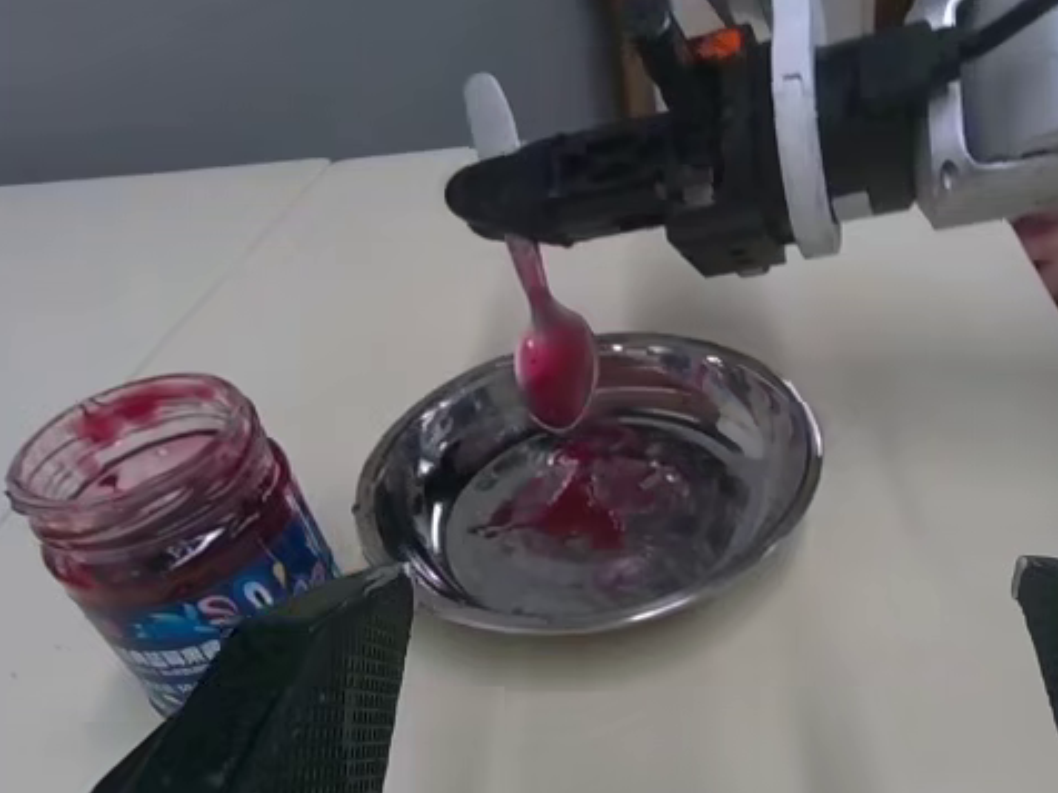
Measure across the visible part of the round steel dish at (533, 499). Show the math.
Physical span ~ 13.5 cm
Edge pixels: (361, 540), (818, 433)
Apparent span = sqrt((818 - 361)**2 + (540 - 433)**2) = 469 px
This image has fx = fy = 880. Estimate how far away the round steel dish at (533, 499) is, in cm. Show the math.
Distance = focal length * physical span / apparent span = 880 * 13.5 / 469 = 25.3 cm
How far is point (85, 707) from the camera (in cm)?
24.3
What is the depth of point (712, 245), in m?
0.246
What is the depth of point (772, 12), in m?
0.224
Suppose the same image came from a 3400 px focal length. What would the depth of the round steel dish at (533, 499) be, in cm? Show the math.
Distance = focal length * physical span / apparent span = 3400 * 13.5 / 469 = 97.9 cm
